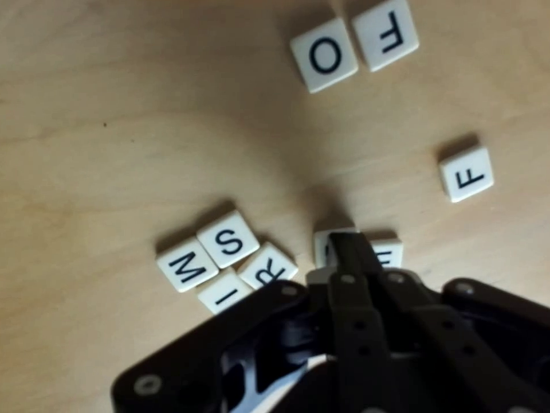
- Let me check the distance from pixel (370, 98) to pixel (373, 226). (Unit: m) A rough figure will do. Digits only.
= 0.05
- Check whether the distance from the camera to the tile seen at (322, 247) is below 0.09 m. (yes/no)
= no
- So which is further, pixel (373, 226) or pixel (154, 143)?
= pixel (373, 226)
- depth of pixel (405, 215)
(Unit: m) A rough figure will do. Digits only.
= 0.18
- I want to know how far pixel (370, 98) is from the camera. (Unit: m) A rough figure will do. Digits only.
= 0.15
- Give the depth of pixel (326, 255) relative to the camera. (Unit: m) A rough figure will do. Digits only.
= 0.17
